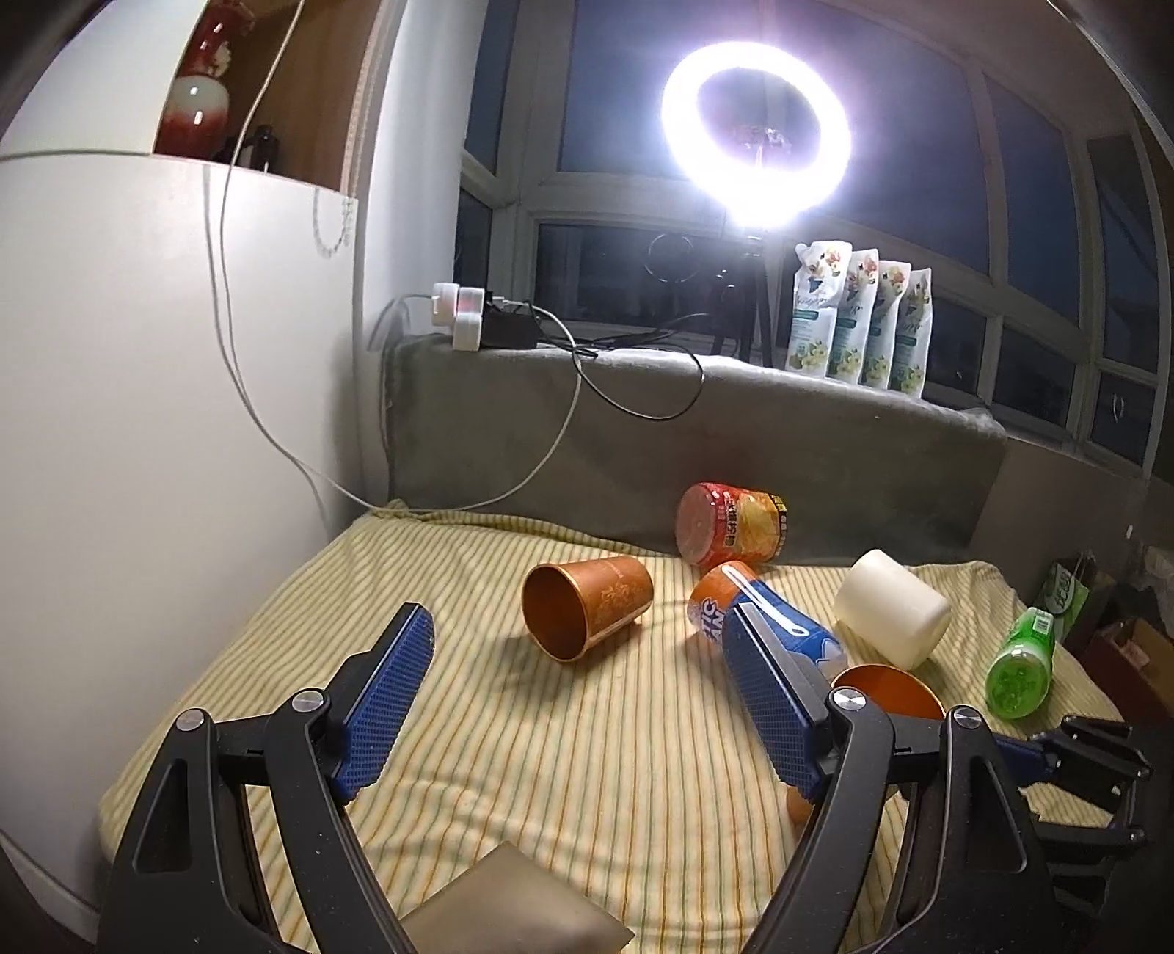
Query: Tell me which of the red snack can seen at (723, 521) and the striped cushion seen at (625, 766) is more distant from the lens.
Result: The red snack can.
Query: Need to know how long the copper cup seen at (613, 588) is before moving on. (Unit: m)
Result: 0.099 m.
Query: To grasp the copper cup seen at (613, 588), what opening width is needed, in m?
Result: 0.060 m.
Query: how far away is the red snack can seen at (723, 521) from the copper cup seen at (613, 588)
(Unit: m)
Result: 0.151 m.
